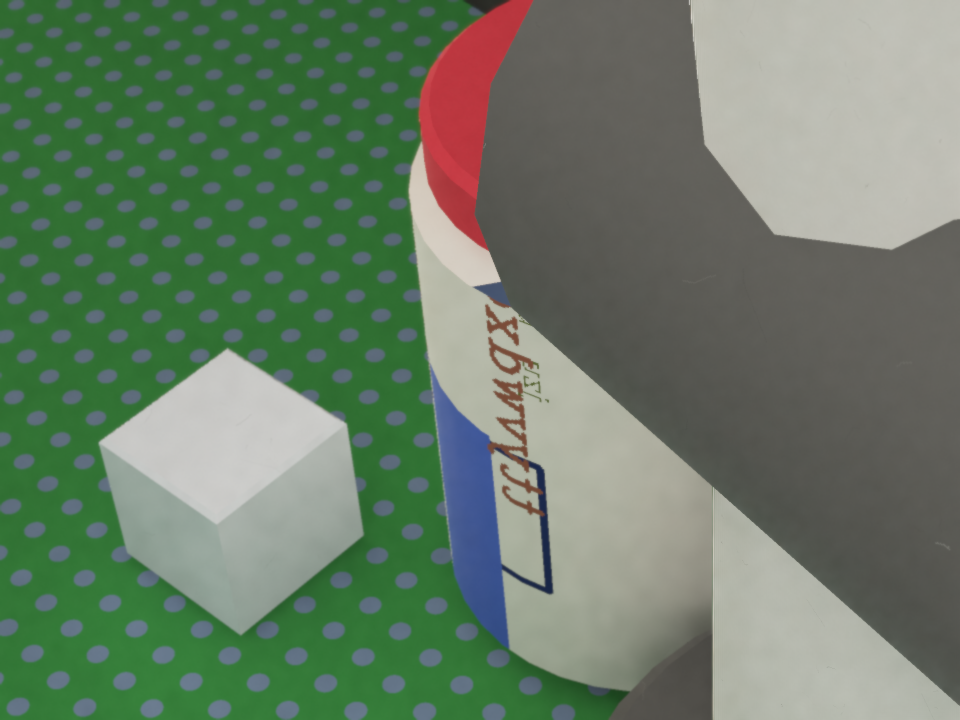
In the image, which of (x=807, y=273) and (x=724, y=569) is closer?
(x=807, y=273)

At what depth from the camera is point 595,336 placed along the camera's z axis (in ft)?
1.051

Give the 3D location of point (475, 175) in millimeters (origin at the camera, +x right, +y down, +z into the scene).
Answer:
(-1, -33, 410)

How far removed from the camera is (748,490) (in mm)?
306

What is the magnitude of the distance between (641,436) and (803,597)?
101mm

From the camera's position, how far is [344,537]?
0.515 metres

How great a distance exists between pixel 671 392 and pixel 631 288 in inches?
0.58

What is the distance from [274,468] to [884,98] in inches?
9.91

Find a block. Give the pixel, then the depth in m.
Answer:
[234, 489], 0.483 m

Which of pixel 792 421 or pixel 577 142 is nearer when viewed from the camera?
pixel 792 421

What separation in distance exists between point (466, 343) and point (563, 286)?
11.4 centimetres

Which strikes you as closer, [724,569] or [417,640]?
[724,569]

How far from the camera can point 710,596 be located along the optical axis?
45.8 centimetres

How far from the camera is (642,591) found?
1.494ft

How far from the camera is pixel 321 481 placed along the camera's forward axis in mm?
499

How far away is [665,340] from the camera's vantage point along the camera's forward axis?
0.994 feet

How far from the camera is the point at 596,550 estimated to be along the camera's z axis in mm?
449

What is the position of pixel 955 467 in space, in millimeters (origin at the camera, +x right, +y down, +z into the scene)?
(54, 12, 264)
